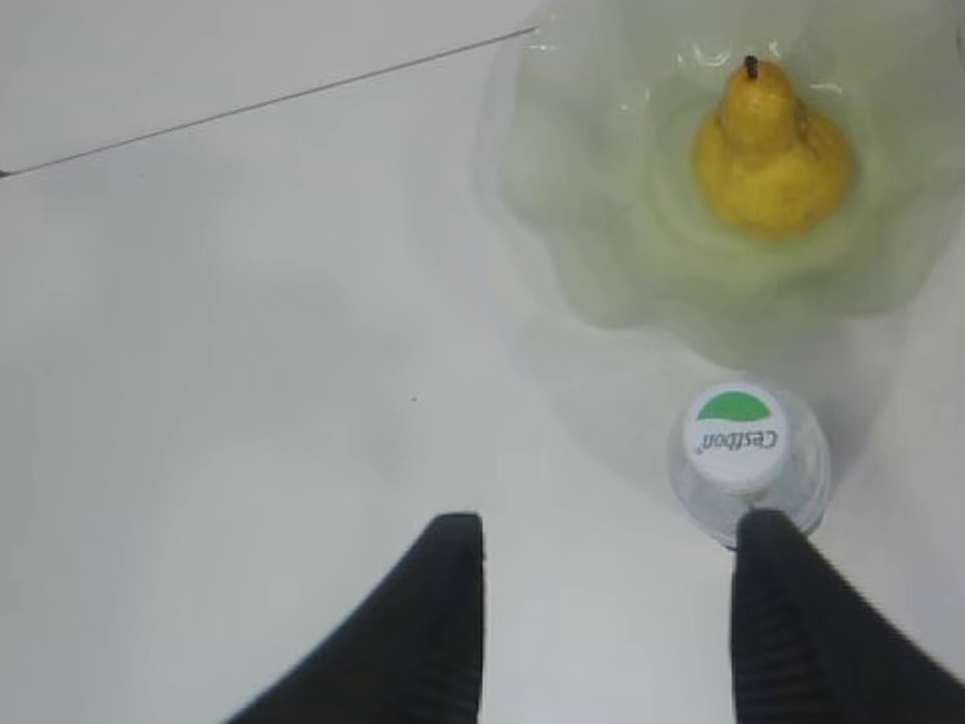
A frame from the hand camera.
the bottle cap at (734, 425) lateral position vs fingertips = 1.6 inches right
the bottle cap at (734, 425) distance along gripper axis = 6.3 inches
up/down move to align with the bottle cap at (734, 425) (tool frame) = 2.3 inches down
